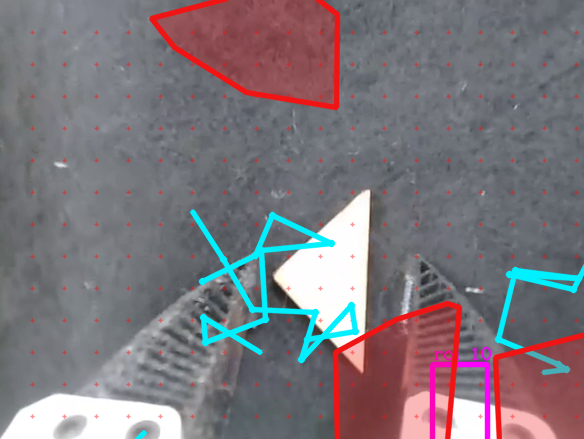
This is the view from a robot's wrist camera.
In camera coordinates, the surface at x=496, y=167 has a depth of 11.9 cm.
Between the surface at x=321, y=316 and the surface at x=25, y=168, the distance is 9.1 cm.
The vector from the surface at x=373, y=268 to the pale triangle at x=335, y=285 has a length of 1.2 cm.
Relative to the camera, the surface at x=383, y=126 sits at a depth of 12.0 cm.
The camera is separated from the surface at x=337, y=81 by 12.0 cm.
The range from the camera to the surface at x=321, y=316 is 11.6 cm.
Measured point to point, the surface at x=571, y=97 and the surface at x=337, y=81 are 6.3 cm apart.
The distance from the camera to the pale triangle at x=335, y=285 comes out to 11.6 cm.
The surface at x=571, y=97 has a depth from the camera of 11.6 cm.
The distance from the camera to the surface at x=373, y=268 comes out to 11.9 cm.
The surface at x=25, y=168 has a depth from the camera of 12.7 cm.
